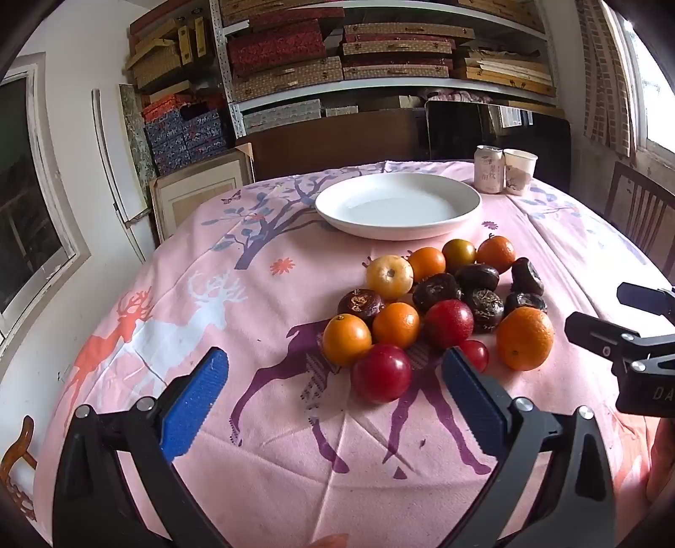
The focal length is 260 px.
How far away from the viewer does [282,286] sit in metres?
0.28

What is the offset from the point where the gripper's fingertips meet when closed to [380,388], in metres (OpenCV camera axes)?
(0.029, 0.032, 0.016)

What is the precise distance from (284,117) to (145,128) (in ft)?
2.95

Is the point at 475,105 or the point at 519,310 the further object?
the point at 475,105

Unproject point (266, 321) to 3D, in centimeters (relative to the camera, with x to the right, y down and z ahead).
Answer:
(-6.5, 4.3, 24.4)

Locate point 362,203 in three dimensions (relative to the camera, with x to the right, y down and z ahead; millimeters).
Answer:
(49, -128, 432)

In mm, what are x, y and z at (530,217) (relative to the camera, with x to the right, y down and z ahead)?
(322, -98, 326)

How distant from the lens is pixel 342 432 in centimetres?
14.7

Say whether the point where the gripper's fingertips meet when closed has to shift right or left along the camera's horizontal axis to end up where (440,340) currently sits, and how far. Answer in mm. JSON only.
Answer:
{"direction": "right", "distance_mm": 78}

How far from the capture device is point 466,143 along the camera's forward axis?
1.01 m

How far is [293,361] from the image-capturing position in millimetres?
201

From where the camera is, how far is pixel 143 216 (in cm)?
117.1

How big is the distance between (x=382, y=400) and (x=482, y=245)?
190 millimetres

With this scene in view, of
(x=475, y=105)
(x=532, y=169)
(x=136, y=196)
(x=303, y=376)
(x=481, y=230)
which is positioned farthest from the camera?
(x=136, y=196)

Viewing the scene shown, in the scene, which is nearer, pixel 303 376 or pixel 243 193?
pixel 303 376

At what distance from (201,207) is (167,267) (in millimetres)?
317

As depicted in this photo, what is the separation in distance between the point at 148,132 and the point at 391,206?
5.168 feet

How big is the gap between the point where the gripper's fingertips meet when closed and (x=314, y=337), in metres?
0.09

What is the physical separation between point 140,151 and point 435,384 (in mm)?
1715

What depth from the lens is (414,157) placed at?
1133 millimetres

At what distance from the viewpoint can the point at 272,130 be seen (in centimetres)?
110.0

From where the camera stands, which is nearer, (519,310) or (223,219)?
(519,310)

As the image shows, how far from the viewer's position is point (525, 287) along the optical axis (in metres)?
0.20

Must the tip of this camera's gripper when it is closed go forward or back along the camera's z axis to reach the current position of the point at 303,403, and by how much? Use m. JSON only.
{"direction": "forward", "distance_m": 0.039}

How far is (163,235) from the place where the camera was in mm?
1242

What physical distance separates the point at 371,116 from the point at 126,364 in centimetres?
127.5

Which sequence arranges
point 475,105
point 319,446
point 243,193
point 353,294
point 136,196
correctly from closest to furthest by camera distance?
point 319,446 → point 353,294 → point 243,193 → point 475,105 → point 136,196
